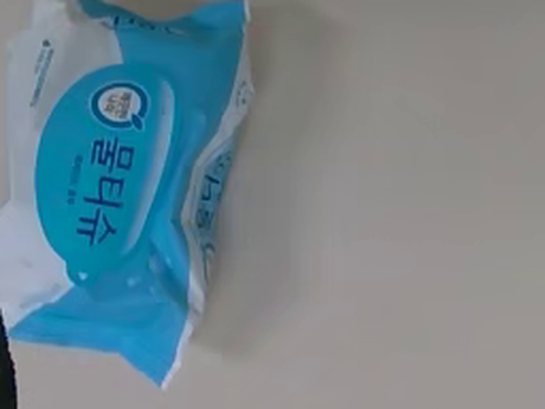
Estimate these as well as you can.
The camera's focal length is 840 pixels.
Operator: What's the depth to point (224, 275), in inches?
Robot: 13.5 inches
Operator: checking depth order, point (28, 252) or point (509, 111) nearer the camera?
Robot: point (28, 252)
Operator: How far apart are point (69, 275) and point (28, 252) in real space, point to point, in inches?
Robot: 0.6 inches
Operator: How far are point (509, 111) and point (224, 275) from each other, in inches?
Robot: 5.3 inches
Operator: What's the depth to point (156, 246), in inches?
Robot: 11.7 inches
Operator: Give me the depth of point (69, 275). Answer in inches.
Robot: 11.4 inches
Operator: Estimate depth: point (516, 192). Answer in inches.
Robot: 13.1 inches
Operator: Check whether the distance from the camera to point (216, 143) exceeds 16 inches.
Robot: no
